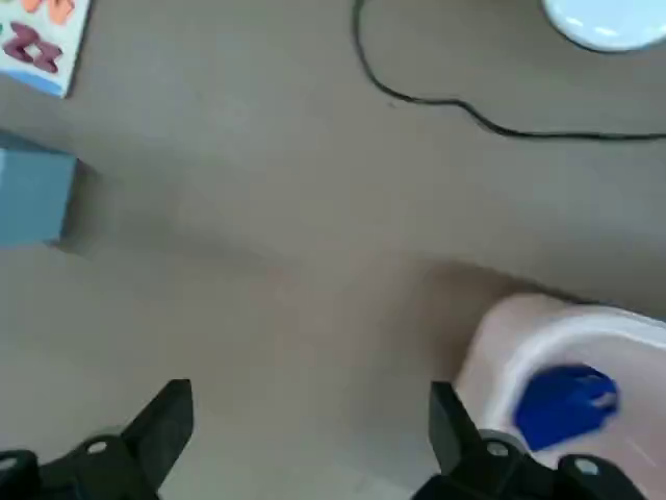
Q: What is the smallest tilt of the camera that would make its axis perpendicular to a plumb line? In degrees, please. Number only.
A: 79
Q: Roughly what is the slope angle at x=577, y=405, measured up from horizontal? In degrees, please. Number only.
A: 11
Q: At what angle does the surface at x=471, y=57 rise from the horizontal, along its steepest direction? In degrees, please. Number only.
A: 0
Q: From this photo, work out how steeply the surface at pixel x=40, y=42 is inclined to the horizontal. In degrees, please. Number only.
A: 0
